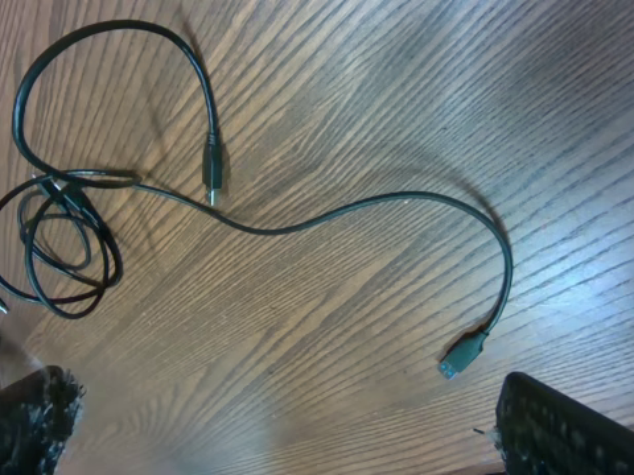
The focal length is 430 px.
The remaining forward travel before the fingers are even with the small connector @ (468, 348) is 6.0 in.
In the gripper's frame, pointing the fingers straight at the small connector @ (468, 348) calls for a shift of 4.5 in to the right and 4.4 in down.
